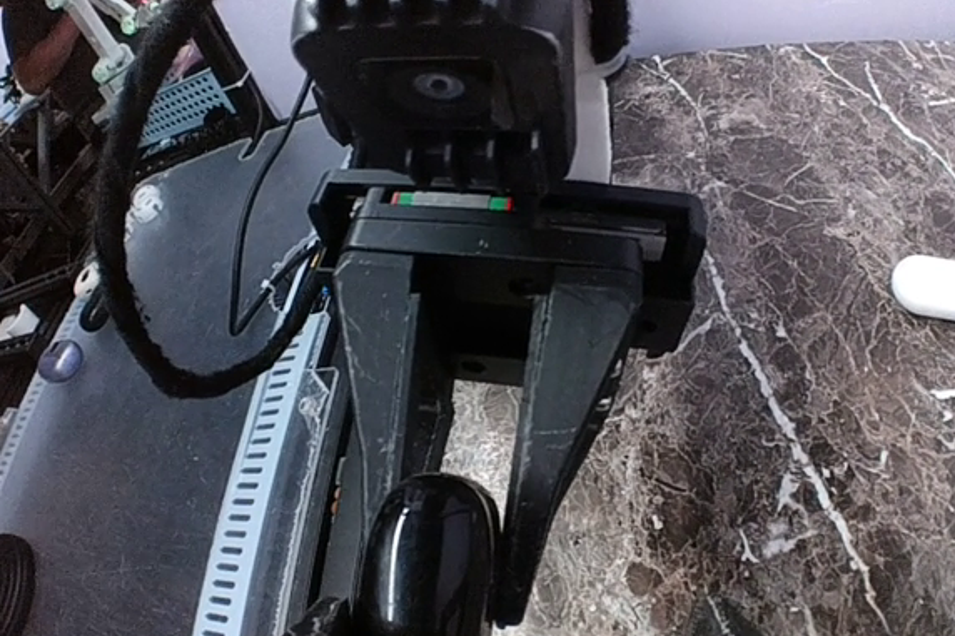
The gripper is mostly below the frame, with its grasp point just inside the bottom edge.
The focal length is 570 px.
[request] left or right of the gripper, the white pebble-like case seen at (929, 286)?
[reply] Right.
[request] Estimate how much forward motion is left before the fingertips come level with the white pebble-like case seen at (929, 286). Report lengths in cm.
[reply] 19.8 centimeters.
